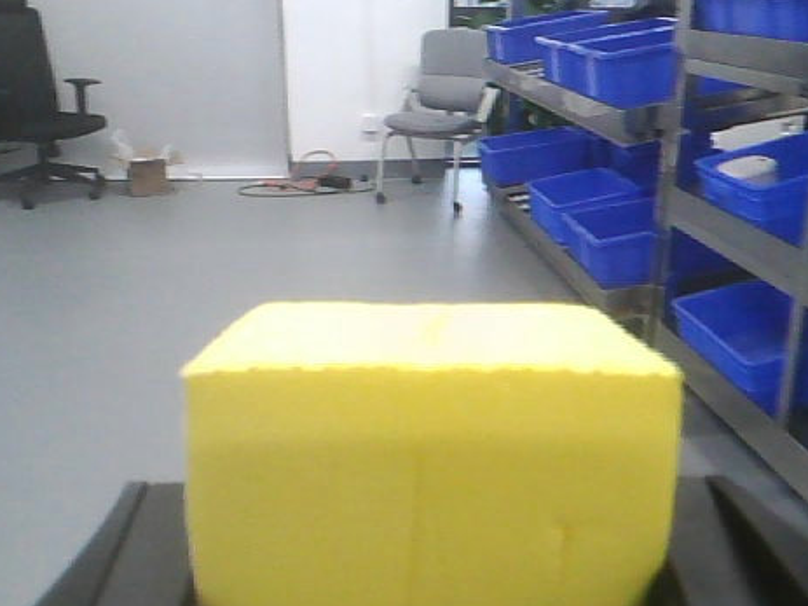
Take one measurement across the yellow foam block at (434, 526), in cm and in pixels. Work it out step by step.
Actual span ≈ 4.8 cm
Opposite edges: (189, 526), (671, 526)
Apparent span = 671 − 189 = 482 px
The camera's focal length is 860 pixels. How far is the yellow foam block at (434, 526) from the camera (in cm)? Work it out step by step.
Distance = focal length × actual span / apparent span = 860 × 4.8 / 482 = 8.6 cm
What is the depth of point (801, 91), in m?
1.72
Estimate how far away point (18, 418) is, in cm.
229.7
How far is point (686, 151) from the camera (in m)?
2.25
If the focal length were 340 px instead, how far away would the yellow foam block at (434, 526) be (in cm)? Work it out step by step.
Distance = focal length × actual span / apparent span = 340 × 4.8 / 482 = 3.4 cm
